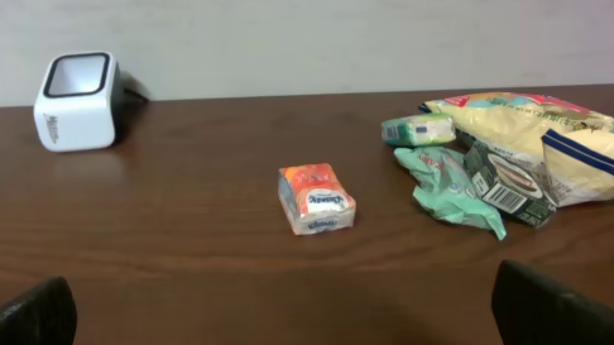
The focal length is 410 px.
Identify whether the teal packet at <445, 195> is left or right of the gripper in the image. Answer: Right.
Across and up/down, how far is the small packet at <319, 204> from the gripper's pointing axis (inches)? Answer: Right by 1.4 inches / down by 4.4 inches.
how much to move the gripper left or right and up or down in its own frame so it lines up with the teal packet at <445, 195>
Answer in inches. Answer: Right by 5.9 inches / down by 4.4 inches.
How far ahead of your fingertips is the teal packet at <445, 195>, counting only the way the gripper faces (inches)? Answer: Approx. 9.8 inches.
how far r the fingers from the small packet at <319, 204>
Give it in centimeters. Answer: Approx. 26.0 centimeters.
